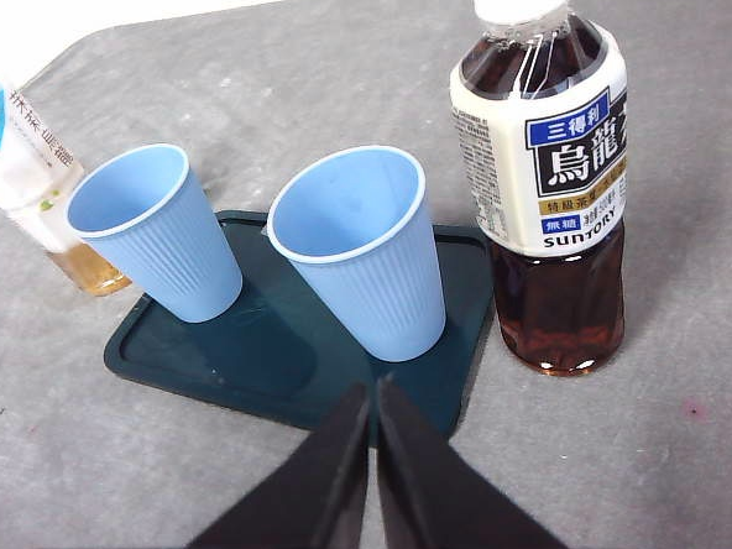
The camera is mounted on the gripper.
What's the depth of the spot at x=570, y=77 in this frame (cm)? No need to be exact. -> 18
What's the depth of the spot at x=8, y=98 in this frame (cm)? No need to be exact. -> 36
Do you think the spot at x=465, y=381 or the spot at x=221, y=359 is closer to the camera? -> spot at x=465, y=381
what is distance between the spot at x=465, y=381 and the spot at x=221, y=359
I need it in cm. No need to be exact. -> 16
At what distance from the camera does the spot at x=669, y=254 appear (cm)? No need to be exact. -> 33
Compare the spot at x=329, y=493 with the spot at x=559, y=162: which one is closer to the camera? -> spot at x=329, y=493
